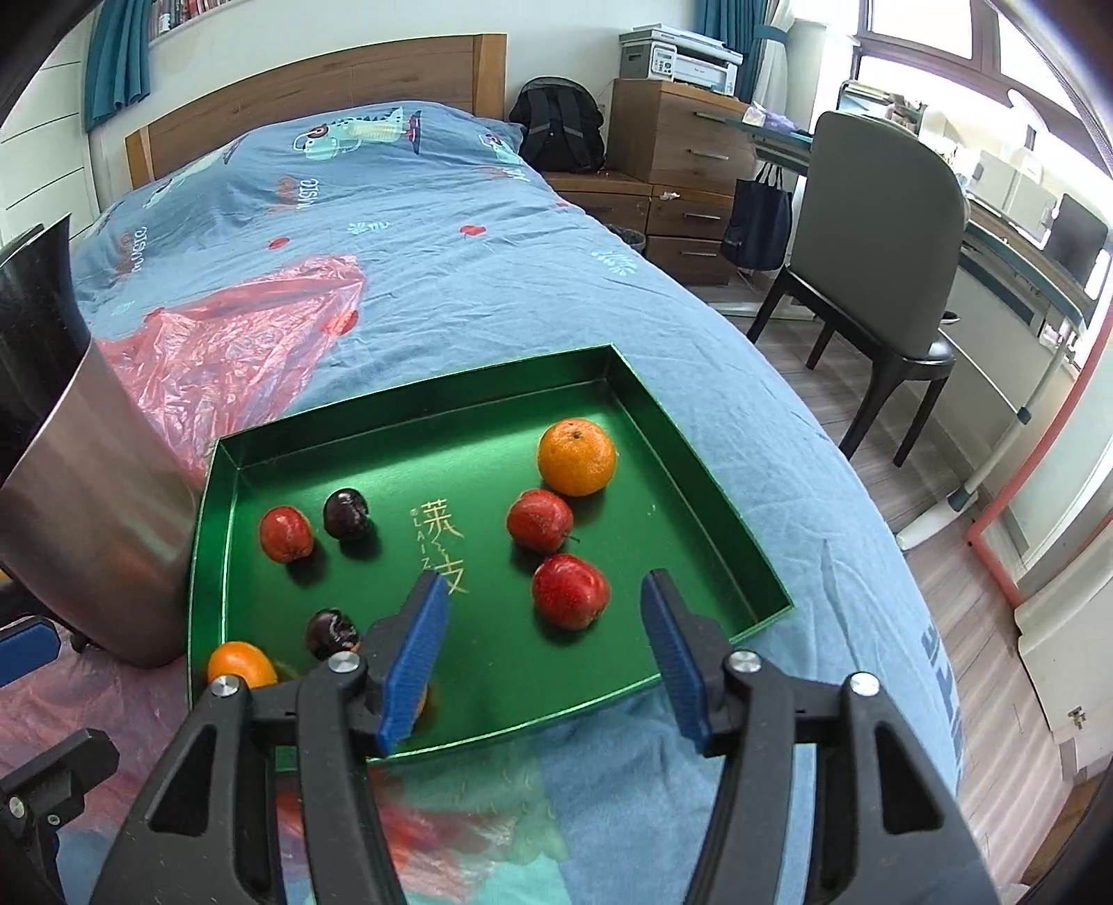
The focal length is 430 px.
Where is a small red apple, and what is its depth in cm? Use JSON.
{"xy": [570, 589], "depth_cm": 18.5}
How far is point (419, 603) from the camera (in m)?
0.10
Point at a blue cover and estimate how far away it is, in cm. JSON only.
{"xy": [384, 190], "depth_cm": 79.9}
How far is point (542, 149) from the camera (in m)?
1.21
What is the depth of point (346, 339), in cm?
35.7
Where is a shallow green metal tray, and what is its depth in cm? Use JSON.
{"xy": [442, 454], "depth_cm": 27.2}
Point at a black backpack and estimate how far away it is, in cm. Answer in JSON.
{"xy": [562, 120], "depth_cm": 116.6}
